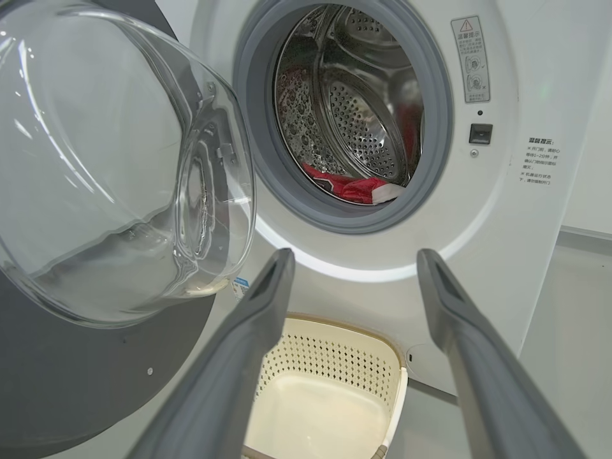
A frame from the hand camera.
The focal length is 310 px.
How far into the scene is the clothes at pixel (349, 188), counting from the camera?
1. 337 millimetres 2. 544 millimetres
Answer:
2
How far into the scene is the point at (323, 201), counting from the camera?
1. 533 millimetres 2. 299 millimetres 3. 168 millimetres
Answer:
1
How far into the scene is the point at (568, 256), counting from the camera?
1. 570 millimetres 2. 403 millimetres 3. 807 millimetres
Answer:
3
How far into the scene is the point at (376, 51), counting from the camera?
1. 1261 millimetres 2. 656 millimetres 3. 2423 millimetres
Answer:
2
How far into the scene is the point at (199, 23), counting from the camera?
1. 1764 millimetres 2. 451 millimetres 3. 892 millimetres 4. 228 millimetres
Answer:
2
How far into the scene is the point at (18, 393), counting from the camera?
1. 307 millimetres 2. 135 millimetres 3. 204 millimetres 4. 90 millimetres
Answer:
3
